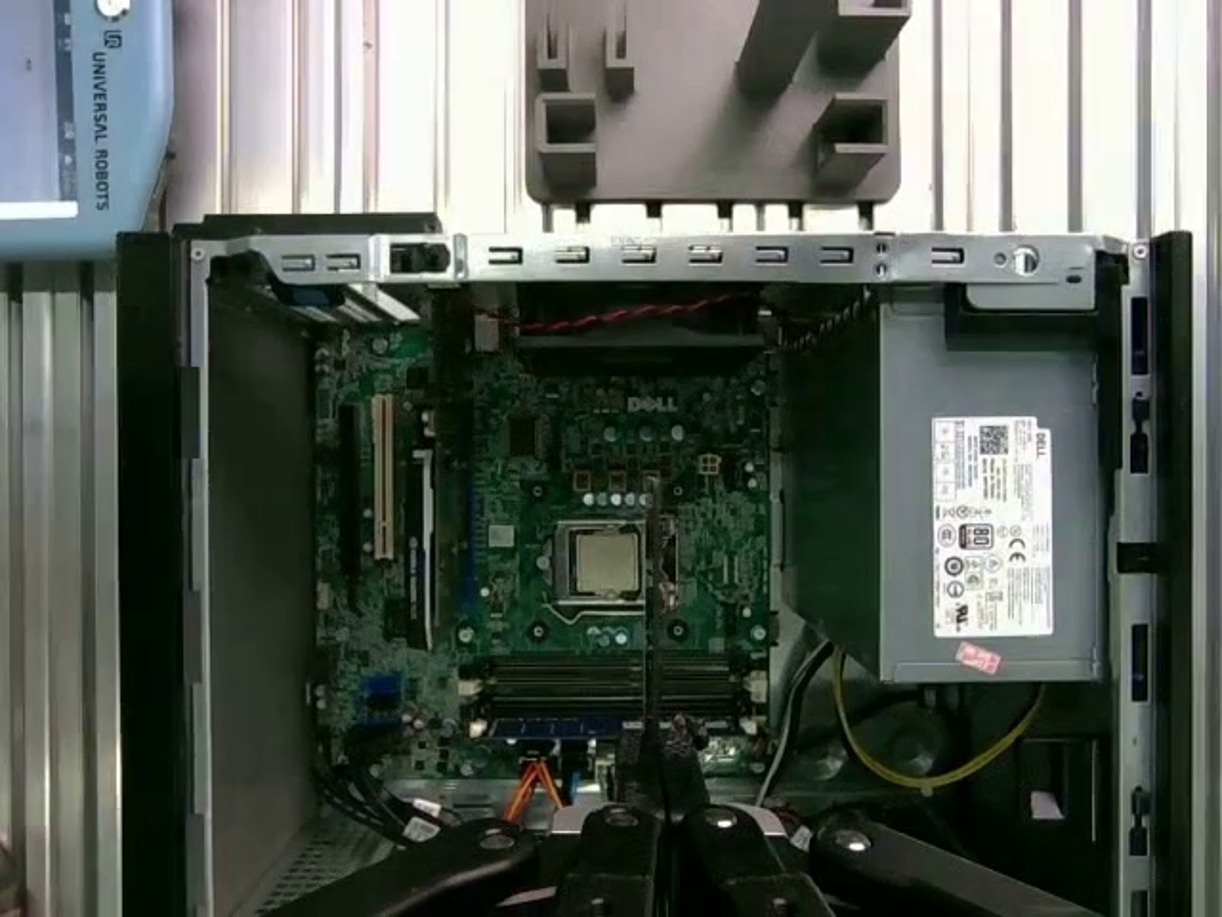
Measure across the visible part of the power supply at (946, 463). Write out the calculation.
Physical span ≈ 13.3 cm
Edges: (944, 302), (949, 681)
Apparent span = √((949 - 944)² + (681 - 302)²) = 379 px
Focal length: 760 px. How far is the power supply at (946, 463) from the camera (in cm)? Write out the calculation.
Distance from the camera = focal length · physical span / apparent span = 760 · 13.3 / 379 = 26.7 cm
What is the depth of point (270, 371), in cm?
34.5
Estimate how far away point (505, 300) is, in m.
0.279
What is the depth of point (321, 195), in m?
0.419
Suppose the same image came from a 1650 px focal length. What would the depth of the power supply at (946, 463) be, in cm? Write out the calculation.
Distance from the camera = focal length · physical span / apparent span = 1650 · 13.3 / 379 = 57.9 cm
